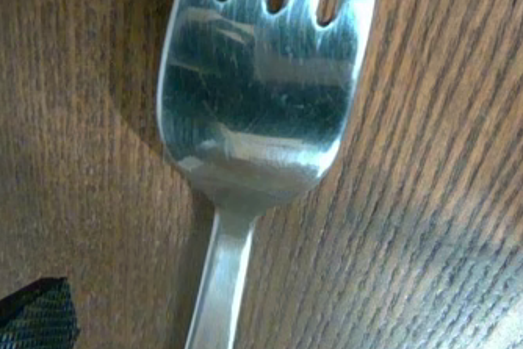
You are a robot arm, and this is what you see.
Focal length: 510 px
(1) Am I supposed to move up or down in my camera frame to point at the fork seen at (262, 64)?
A: down
B: up
Solution: B
(2) How far ahead along the tool axis is the fork seen at (262, 64) from the TCP? [centimetres]
Solution: 0.7 cm.
